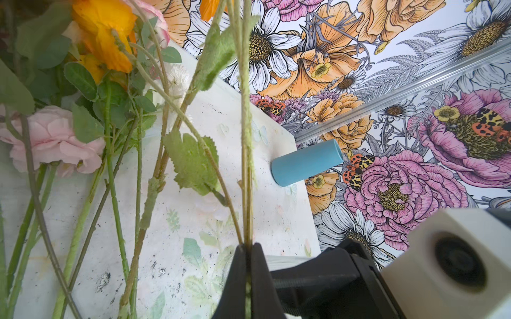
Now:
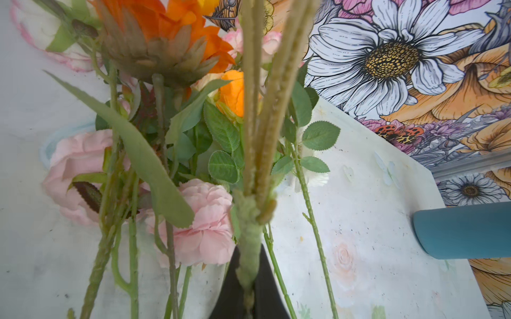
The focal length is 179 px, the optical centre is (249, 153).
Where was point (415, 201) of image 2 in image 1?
[276, 153]
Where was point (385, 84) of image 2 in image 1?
[254, 65]
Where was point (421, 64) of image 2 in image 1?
[273, 53]
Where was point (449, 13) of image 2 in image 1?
[281, 20]
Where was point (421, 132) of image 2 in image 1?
[284, 106]
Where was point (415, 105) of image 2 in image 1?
[276, 85]
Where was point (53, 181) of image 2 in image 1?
out of view
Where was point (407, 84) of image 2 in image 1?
[268, 68]
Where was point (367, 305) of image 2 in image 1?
[225, 211]
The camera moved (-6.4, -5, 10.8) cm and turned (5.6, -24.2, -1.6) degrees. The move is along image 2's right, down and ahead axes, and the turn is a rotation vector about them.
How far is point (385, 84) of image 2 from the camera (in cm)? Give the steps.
Same point in image 1: (254, 65)
Lens distortion: small, but non-square pixels can throw off triangulation
Depth ≈ 42.4 cm
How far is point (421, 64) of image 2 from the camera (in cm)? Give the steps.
Same point in image 1: (273, 53)
Lens distortion: small, but non-square pixels can throw off triangulation
Depth ≈ 37.8 cm
